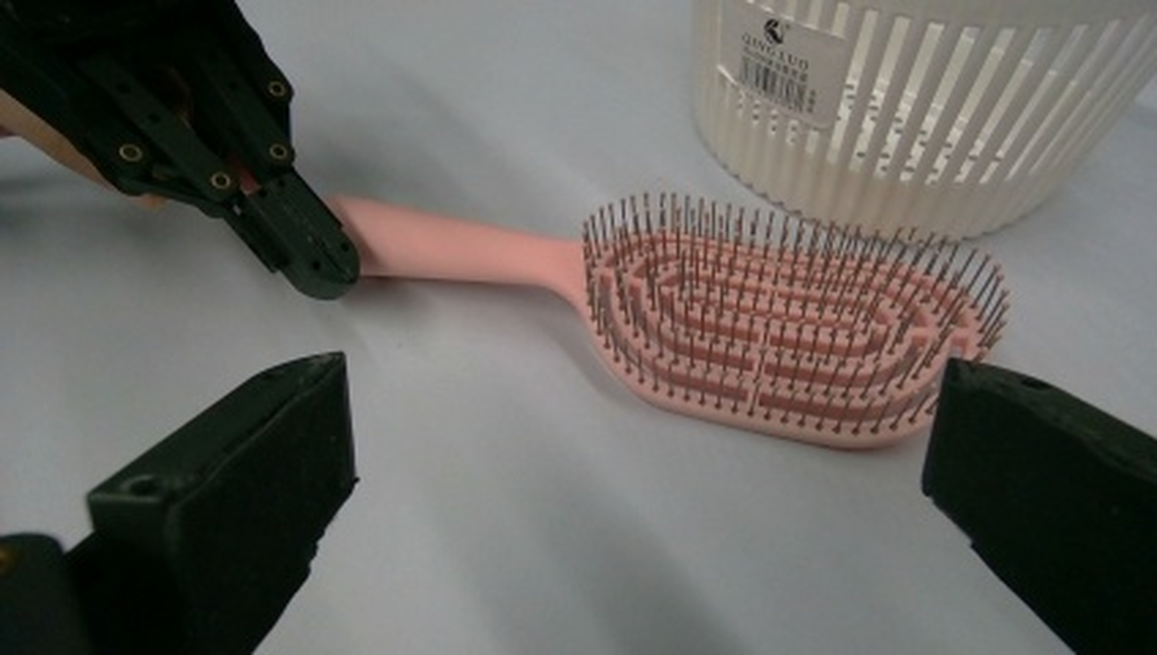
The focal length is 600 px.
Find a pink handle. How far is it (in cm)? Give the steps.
Location: (416, 244)
Opposite edges: (454, 279), (463, 220)
Apparent size = √((463 - 454)² + (279 - 220)²) = 60 px
True size ≈ 2.1 cm
Distance from the camera = focal length · true size / apparent size = 600 · 2.1 / 60 = 21.0 cm
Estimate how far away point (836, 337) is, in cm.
17.6
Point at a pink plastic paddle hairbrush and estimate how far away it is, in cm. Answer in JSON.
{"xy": [781, 323], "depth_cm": 18.5}
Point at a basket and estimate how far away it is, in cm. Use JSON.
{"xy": [904, 115], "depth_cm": 18.2}
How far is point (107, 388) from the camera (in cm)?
21.3
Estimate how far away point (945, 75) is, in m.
0.168
